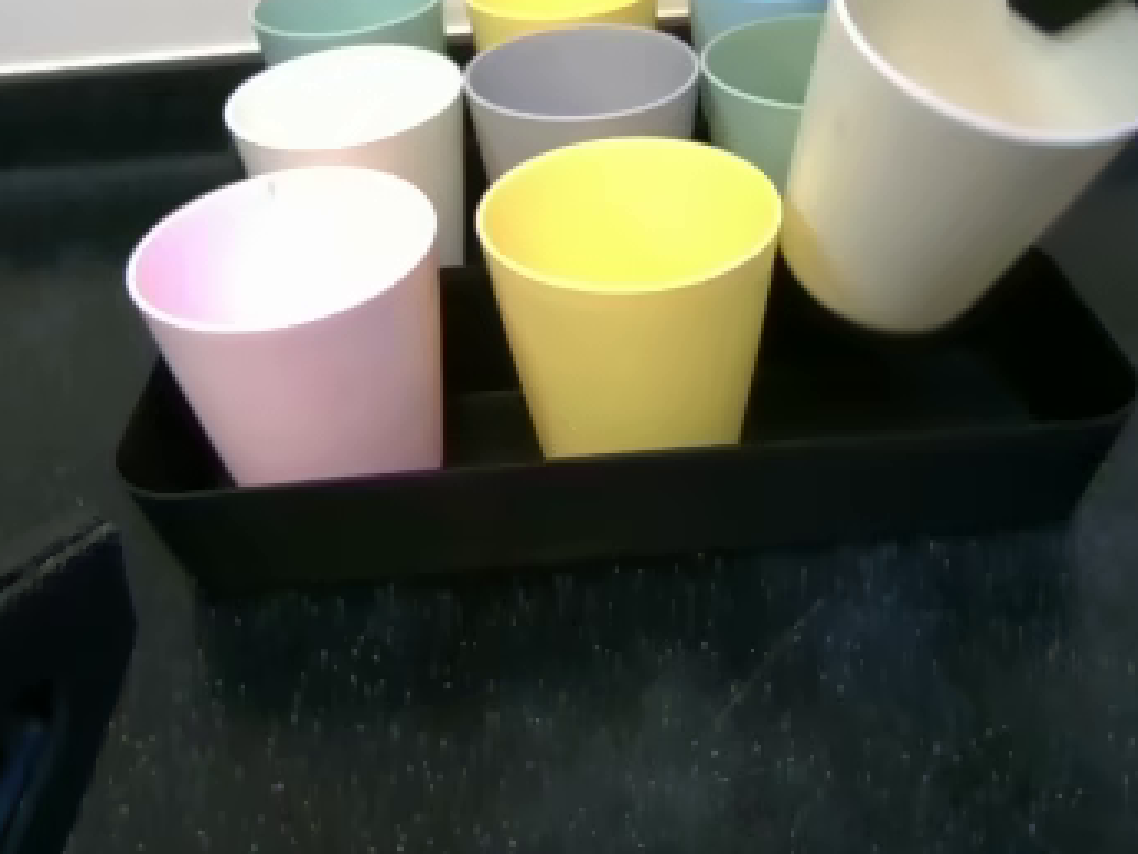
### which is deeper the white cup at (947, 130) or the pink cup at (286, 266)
The pink cup.

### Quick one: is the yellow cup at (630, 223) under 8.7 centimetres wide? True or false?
True.

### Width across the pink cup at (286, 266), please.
6.7 centimetres.

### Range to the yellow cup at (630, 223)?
31.2 centimetres.

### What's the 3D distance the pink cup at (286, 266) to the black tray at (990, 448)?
19.3 centimetres.

